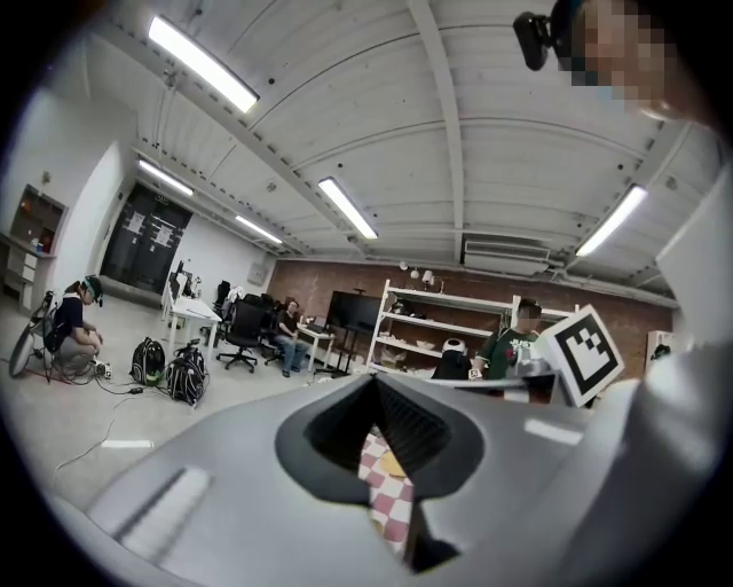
whats closer to the camera point 482,187 or point 395,339
(A) point 395,339
(B) point 482,187
B
Can you measure point 362,220 to point 290,281?
(A) 0.78 meters
(B) 8.02 meters
(C) 3.69 meters
(D) 1.70 meters
C
Along the viewing direction, how far away is point 321,287?
(A) 2.46 meters
(B) 4.38 meters
(C) 7.80 meters
B
Report the depth value at point 472,334.
(A) 1.12 meters
(B) 2.37 meters
(C) 0.25 meters
(D) 0.53 meters
B
Next, the distance between point 452,283 and point 482,187.
(A) 1.83 meters
(B) 1.13 meters
(C) 4.79 meters
(D) 2.96 meters
A
Judging from the image, how far is point 321,287 from point 395,339?
(A) 2.53 meters
(B) 1.21 meters
A
Out of point 362,220 and point 290,281, which is closer in?
(A) point 362,220
(B) point 290,281
A
Does point 452,283 fall at a range of less than 5 meters from the camera?
(A) No
(B) Yes
B
